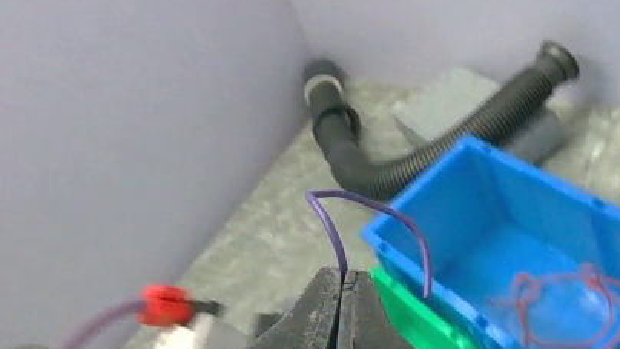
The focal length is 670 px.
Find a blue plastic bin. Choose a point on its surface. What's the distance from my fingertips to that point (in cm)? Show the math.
Where the fingertips would meet: at (342, 280), depth ≈ 14.9 cm
Blue plastic bin: at (507, 222), depth ≈ 72.2 cm
Forward = object depth − fingertip depth = 72.2 − 14.9 = 57.3 cm
Right of the fingertips ≈ 15.6 cm
Down from the fingertips ≈ 0.9 cm
Total distance = √(forward² + right² + down²) = √(57.3² + 15.6² + 0.9²) = 59.4 cm
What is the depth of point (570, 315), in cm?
61.9
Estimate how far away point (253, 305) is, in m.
0.805
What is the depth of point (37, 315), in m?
0.797
